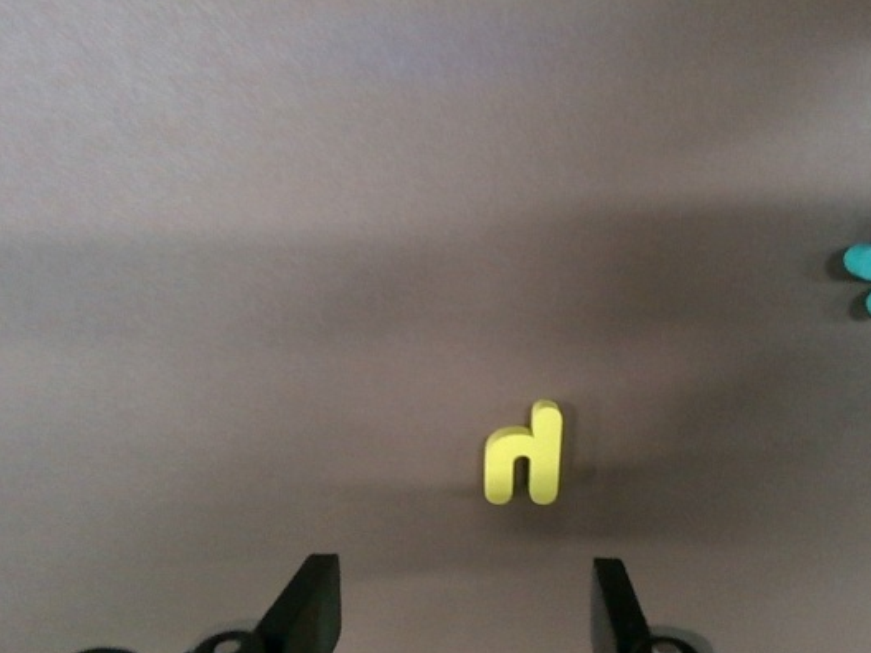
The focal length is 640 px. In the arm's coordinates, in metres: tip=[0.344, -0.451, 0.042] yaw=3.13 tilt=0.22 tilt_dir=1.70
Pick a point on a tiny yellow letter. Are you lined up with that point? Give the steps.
Tiny yellow letter: pixel (527, 454)
Where the gripper would land: (468, 503)
Error right in the image ≈ 0.020 m
Error up in the image ≈ 0.021 m
Image right, in the arm's axes = (cos(yaw), sin(yaw)) = (cos(3.13), sin(3.13)) = (-1.000, 0.012)
Image up, in the arm's axes = (-sin(yaw), cos(yaw)) = (-0.012, -1.000)
Move = error right * image right + error up * image up = 0.020 * (-1.000, 0.012) + 0.021 * (-0.012, -1.000) = (-0.020, -0.021) m
New position = tip + move = (0.344, -0.451) + (-0.020, -0.021) = (0.324, -0.472) m
Distance to move = sqrt((-0.020)^2 + (-0.021)^2) = 0.029 m
Lined up (within 0.02 m)? 0.029 >= 0.02, so no
